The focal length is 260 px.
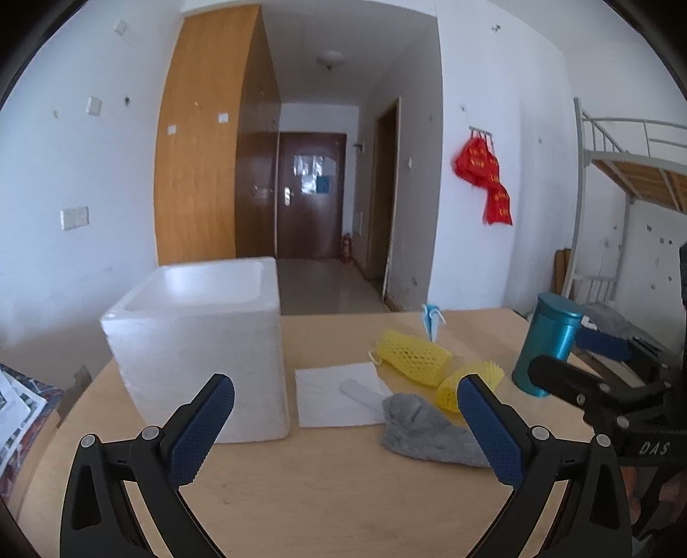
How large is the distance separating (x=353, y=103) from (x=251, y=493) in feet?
14.326

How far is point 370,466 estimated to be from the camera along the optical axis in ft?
0.757

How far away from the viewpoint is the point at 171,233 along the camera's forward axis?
1.405 meters

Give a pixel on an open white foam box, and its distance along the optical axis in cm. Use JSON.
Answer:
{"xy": [196, 347], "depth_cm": 19.1}

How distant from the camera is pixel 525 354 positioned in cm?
33.2

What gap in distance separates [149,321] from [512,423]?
0.240 metres

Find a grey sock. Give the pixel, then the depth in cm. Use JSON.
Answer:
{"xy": [423, 428], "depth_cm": 26.2}

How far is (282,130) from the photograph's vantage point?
10.964 ft

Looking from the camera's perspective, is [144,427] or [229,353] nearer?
[229,353]

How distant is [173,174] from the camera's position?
126.7cm

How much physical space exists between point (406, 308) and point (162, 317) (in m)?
2.037

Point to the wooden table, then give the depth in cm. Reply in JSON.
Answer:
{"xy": [327, 493], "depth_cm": 19.8}

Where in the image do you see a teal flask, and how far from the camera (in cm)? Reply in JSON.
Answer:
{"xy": [547, 343], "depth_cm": 29.3}

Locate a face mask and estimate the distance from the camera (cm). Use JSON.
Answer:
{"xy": [431, 325], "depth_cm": 39.9}

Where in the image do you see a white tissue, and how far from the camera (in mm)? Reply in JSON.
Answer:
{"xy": [337, 394], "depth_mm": 329}

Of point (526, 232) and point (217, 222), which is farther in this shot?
point (526, 232)

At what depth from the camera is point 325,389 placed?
0.337m

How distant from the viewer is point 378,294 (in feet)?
9.380

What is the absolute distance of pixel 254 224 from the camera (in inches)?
84.17

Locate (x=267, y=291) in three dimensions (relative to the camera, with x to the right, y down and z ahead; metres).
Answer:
(-0.071, -0.007, 0.235)

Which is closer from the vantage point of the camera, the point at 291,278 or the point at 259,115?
the point at 259,115

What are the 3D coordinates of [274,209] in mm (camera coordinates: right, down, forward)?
(-1075, -1360, 3772)

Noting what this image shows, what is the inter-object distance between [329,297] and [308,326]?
2204 mm
